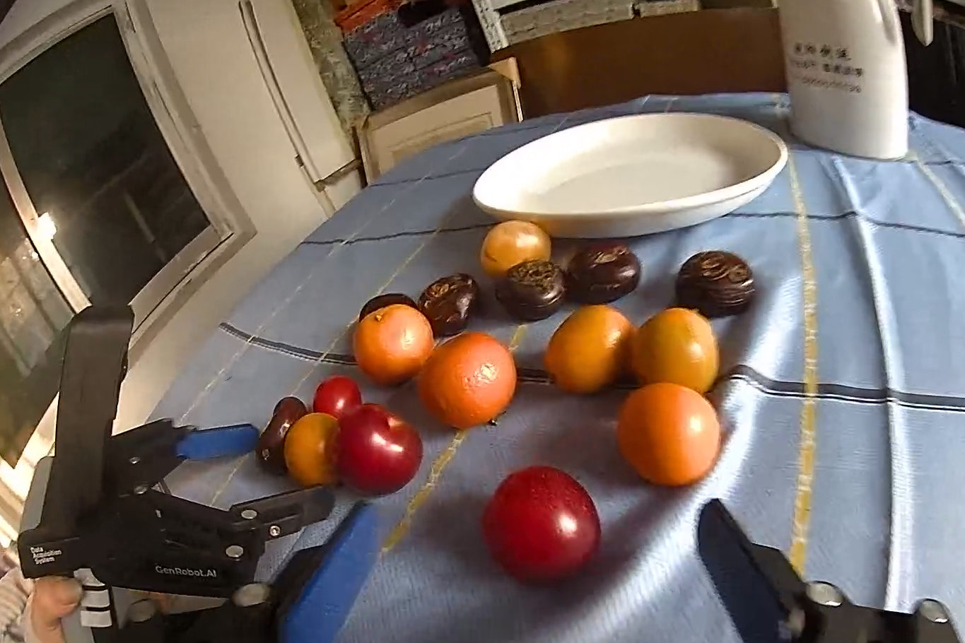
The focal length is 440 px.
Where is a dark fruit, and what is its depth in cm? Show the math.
Location: (539, 518)
Endpoints: (501, 565), (581, 485)
Apparent size = √((581 - 501)² + (565 - 485)²) = 113 px
Actual size ≈ 3.5 cm
Depth = focal length × actual size / apparent size = 440 × 3.5 / 113 = 13.6 cm
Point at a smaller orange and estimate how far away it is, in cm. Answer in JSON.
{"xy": [394, 340], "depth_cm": 22.3}
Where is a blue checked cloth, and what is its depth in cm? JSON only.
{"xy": [908, 400], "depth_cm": 13.8}
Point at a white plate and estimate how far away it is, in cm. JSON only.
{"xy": [652, 171], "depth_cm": 34.3}
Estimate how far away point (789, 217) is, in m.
0.25
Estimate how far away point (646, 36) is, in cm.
86.4
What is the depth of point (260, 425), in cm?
26.3
